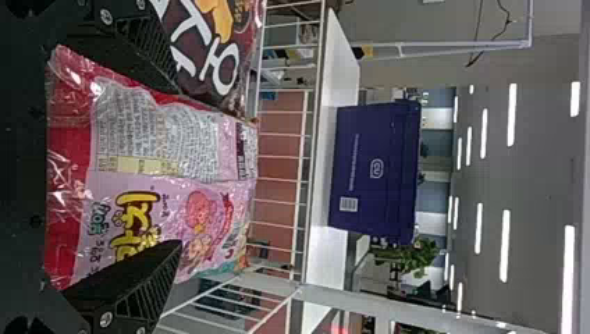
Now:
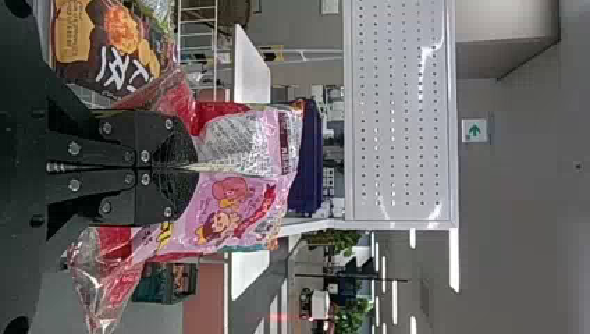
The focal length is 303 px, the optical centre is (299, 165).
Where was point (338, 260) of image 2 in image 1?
[407, 280]
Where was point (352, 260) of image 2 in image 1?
[426, 283]
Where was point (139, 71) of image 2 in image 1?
[194, 22]
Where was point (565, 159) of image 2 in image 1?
out of view
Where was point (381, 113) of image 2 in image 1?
out of view
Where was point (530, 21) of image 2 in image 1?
out of view
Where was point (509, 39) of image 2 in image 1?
out of view
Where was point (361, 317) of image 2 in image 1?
out of view
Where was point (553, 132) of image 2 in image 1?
out of view
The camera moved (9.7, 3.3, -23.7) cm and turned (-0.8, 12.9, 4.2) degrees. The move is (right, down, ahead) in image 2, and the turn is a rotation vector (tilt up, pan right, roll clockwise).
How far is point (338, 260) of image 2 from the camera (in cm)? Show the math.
Match in image 1: (407, 280)
Lens distortion: small
Corrected for the turn = (407, 280) rotated by (0.8, -12.9, -4.2) degrees = (342, 264)
Parallax in x = 342 − 338 = 4 px, too small to triangulate
Depth ≈ 803.3 cm
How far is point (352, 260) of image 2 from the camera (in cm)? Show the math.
Match in image 1: (426, 283)
Lens distortion: small
Corrected for the turn = (426, 283) rotated by (0.8, -12.9, -4.2) degrees = (359, 264)
Parallax in x = 359 − 352 = 7 px, too small to triangulate
Depth ≈ 790.3 cm
